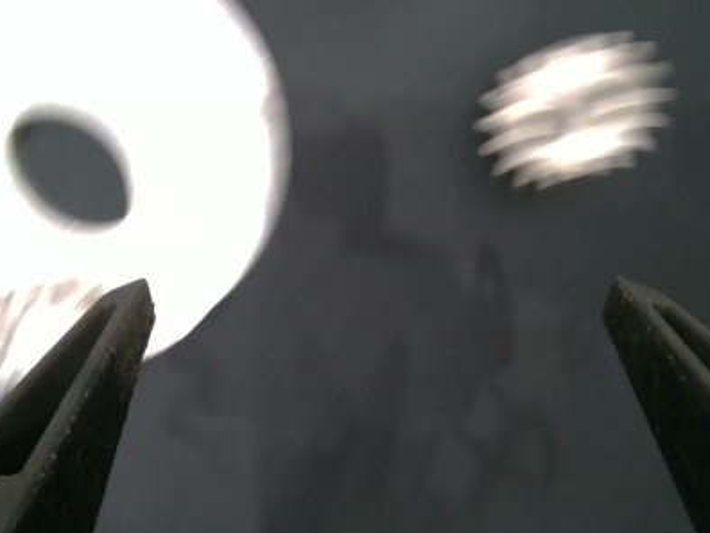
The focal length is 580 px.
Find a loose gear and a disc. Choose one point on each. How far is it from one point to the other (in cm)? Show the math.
Loose gear: pixel (578, 108), depth ≈ 19.6 cm
Disc: pixel (192, 108), depth ≈ 19.4 cm
Gap across the image ≈ 13.0 cm
Depth gap = 19.6 - 19.4 = 0.2 cm
Distance = sqrt(gap across the image^2 + depth gap^2) = sqrt(13.0^2 + 0.2^2) = 13.0 cm
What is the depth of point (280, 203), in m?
0.213
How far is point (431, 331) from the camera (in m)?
0.226
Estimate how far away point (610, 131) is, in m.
0.198
